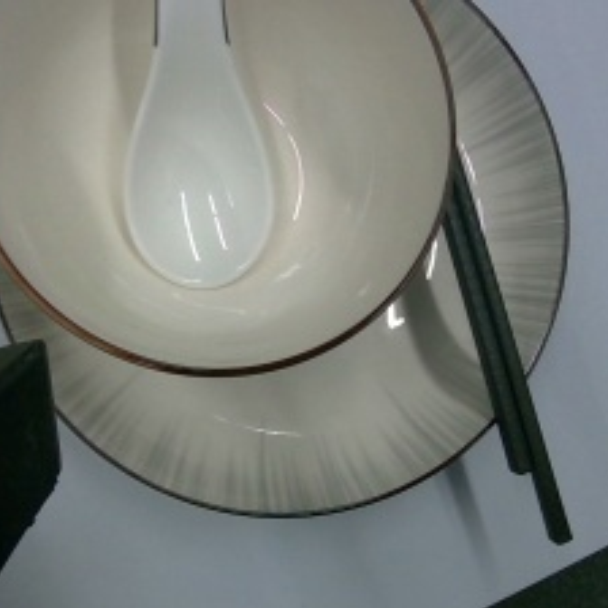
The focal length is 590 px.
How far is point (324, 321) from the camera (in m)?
0.151
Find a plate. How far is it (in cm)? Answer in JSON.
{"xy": [430, 381], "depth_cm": 20.8}
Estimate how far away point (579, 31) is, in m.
0.226
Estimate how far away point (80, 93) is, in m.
0.164
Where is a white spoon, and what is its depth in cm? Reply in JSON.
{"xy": [196, 191], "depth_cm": 17.5}
